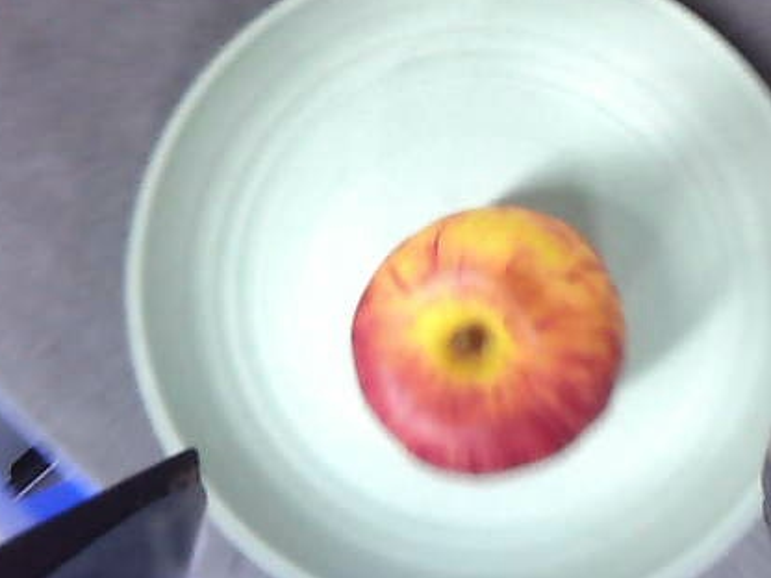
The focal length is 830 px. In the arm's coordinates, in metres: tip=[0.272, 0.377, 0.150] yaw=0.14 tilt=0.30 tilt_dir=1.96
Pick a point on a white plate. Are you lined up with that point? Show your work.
White plate: at (425, 84)
Where the gripper would land: (509, 402)
Gap right in the image ≈ -0.030 m
Gap up in the image ≈ 0.084 m
Image right, in the arm's axes = (cos(yaw), sin(yaw)) = (cos(0.14), sin(0.14)) = (0.990, 0.140)
Image up, in the arm's axes = (-sin(yaw), cos(yaw)) = (-0.140, 0.990)
Move = gap right × image right + gap up × image up = -0.030 × (0.990, 0.140) + 0.084 × (-0.140, 0.990) = (-0.041, 0.079) m
Goal = tip + move = (0.272, 0.377) + (-0.041, 0.079) = (0.231, 0.456) m
Length of the move = √((-0.041)² + 0.079²) = 0.089 m
Lined up (within 0.02 m)? 0.089 ≥ 0.02, so no
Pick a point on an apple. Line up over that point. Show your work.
Apple: at (490, 323)
Where the gripper would land: (509, 402)
Gap right in the image ≈ -0.005 m
Gap up in the image ≈ 0.018 m
Image right, in the arm's axes = (cos(yaw), sin(yaw)) = (cos(0.14), sin(0.14)) = (0.990, 0.140)
Image up, in the arm's axes = (-sin(yaw), cos(yaw)) = (-0.140, 0.990)
Move = gap right × image right + gap up × image up = -0.005 × (0.990, 0.140) + 0.018 × (-0.140, 0.990) = (-0.007, 0.017) m
Goal = tip + move = (0.272, 0.377) + (-0.007, 0.017) = (0.265, 0.394) m
Length of the move = √((-0.007)² + 0.017²) = 0.018 m
Lined up to begin with (within 0.02 m)? 0.018 < 0.02, so yes
